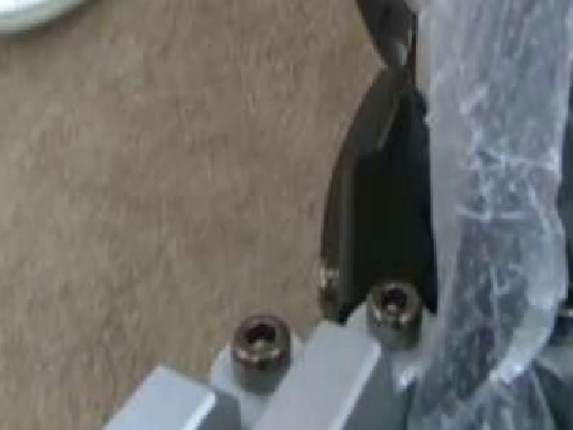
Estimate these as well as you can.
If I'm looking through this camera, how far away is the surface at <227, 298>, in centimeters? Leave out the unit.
38.4
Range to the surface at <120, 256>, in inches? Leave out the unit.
15.6
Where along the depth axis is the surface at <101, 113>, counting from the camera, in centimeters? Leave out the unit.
41.7
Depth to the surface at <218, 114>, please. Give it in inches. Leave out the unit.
16.1
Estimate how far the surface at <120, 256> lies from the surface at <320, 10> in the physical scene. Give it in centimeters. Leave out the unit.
16.5
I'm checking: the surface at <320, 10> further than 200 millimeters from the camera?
yes
